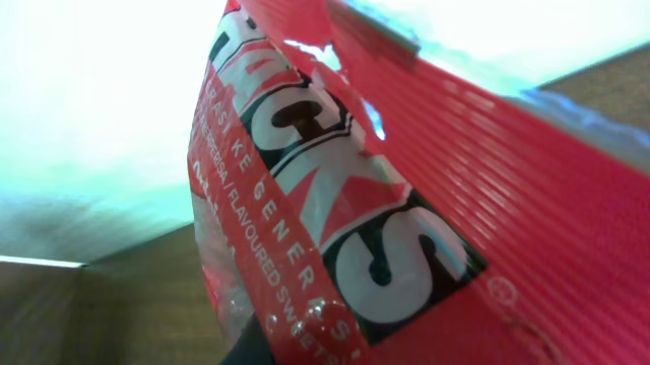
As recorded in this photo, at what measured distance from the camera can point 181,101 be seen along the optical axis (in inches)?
9.44

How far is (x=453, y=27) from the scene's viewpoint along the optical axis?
18.4cm

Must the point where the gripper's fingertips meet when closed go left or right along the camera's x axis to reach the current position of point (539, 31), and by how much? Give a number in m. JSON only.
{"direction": "right", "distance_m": 0.126}

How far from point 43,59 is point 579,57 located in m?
0.333

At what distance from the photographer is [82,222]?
0.488 m

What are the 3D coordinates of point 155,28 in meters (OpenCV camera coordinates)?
(-0.092, -0.084, 0.181)

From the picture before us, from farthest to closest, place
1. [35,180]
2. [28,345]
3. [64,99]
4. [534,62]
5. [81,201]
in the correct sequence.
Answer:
[28,345], [81,201], [35,180], [64,99], [534,62]

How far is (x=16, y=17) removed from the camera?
6.79 inches

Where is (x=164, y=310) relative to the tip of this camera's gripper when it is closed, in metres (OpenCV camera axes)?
(-0.217, 0.144, 0.356)

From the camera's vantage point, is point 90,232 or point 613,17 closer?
point 613,17

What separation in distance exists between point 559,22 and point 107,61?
26.7 centimetres

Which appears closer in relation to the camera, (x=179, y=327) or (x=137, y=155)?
(x=137, y=155)

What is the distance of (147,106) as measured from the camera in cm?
24.4

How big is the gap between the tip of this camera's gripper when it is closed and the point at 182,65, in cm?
17.9

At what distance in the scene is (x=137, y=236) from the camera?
569 mm

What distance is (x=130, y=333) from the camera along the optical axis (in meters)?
0.491

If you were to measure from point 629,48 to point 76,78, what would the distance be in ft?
1.135

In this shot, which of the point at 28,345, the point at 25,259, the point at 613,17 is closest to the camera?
the point at 613,17

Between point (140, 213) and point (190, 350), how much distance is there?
19.7 cm

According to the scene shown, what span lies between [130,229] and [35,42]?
0.402 meters

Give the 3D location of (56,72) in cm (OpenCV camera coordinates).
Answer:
(-17.0, -7.0, 20.9)

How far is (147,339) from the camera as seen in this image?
0.454 meters

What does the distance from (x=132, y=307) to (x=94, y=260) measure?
262mm

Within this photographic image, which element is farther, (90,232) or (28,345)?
(28,345)

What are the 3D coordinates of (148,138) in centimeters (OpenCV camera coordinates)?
(-15.0, -3.7, 28.4)

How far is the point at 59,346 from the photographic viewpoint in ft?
2.188

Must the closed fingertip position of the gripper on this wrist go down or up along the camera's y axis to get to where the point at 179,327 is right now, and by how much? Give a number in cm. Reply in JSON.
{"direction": "down", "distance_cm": 15.1}
